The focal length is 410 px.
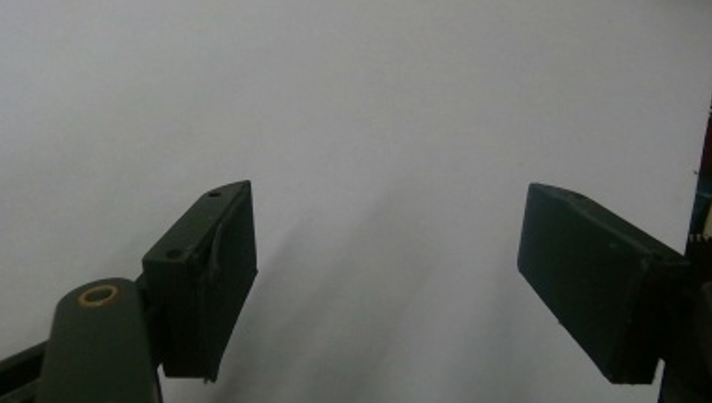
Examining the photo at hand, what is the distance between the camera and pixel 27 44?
0.477 ft

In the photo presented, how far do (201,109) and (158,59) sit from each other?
29mm

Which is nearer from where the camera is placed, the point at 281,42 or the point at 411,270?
the point at 411,270

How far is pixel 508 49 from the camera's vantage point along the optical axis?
18.9 centimetres

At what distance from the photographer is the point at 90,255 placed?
0.392 ft

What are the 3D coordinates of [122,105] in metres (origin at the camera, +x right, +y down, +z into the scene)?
(-0.083, -0.034, 0.142)

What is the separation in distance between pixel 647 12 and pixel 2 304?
30.7cm

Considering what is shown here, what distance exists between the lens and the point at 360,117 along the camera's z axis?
0.158m

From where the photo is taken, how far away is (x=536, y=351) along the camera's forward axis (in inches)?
5.13

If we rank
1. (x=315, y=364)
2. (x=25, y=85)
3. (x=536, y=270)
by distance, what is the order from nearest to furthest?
1. (x=536, y=270)
2. (x=315, y=364)
3. (x=25, y=85)

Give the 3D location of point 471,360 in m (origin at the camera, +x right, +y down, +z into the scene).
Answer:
(0.036, 0.049, 0.126)

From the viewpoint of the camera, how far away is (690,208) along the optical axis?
166 millimetres

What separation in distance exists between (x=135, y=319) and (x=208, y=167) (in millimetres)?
86

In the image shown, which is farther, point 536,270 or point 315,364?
point 315,364

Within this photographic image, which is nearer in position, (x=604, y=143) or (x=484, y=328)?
(x=484, y=328)

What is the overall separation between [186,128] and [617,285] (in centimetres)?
13.4

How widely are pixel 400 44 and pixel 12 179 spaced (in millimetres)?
151

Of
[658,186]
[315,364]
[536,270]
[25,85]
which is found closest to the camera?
[536,270]

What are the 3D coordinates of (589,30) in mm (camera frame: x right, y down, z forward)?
(116, -85, 205)

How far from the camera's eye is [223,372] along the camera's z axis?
0.113 m

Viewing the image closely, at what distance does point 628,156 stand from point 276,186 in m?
0.147

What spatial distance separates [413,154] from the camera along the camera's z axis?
155mm

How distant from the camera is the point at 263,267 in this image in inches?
5.02
